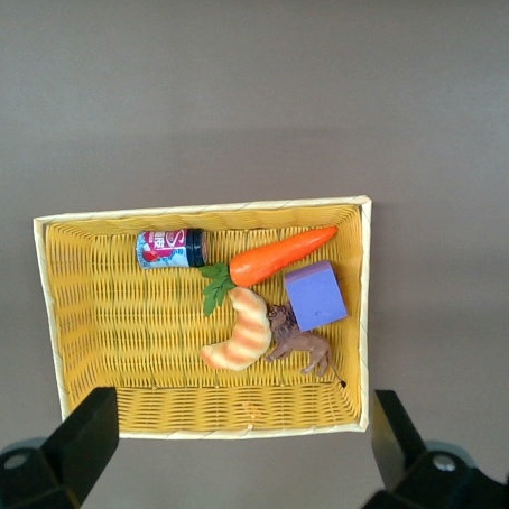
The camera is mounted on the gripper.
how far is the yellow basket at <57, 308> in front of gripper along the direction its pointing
361mm.
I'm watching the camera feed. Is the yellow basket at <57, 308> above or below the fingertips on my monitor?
Above.
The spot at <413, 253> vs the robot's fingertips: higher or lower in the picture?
Higher.
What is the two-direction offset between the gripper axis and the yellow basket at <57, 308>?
256mm to the left / 64mm down.
